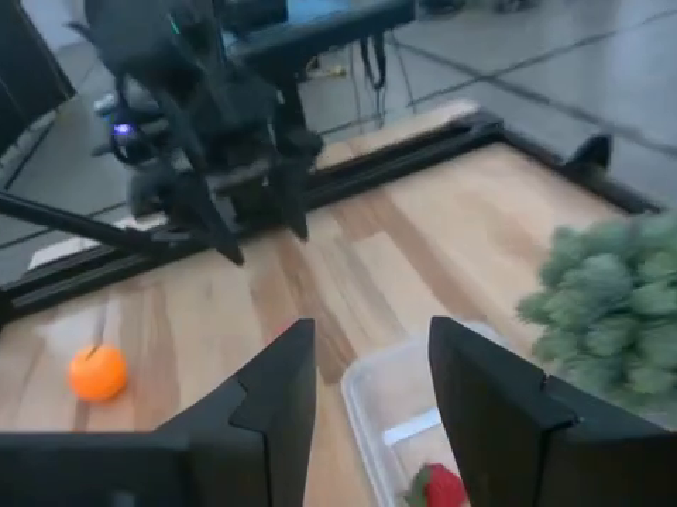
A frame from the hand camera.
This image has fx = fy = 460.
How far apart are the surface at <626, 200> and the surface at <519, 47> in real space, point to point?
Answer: 359.0 centimetres.
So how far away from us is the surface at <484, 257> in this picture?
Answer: 48.8 centimetres.
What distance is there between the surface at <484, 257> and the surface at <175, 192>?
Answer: 31.4 centimetres.
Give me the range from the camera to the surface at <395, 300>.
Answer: 46.6 centimetres.
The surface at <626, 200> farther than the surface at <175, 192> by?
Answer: 11.9 centimetres.
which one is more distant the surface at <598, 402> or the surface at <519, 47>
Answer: The surface at <519, 47>.
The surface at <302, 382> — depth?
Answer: 7.9 centimetres.
